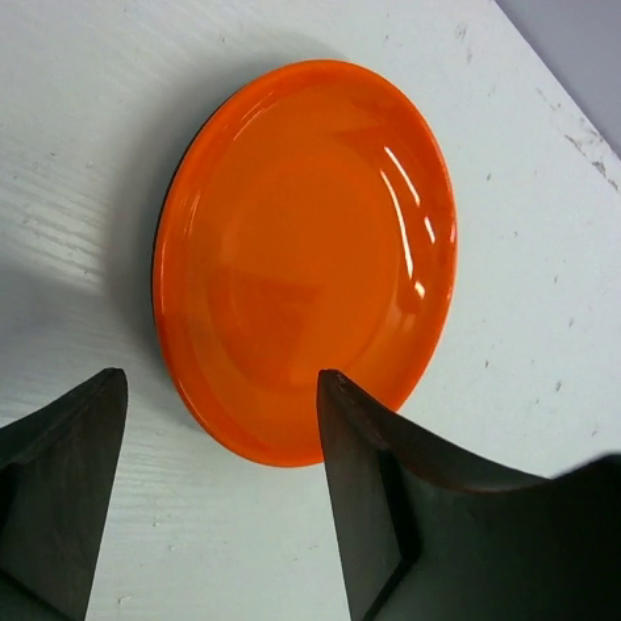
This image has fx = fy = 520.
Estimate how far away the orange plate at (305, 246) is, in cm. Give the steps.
Real span ≈ 14.6 cm
Edges: (264, 462), (344, 63)
Apparent span = √((344 - 264)² + (462 - 63)²) = 407 px
Depth = focal length × real span / apparent span = 520 × 14.6 / 407 = 18.7 cm
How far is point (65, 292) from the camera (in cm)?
16.7
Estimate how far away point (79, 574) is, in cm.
11.0
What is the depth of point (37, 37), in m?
0.15
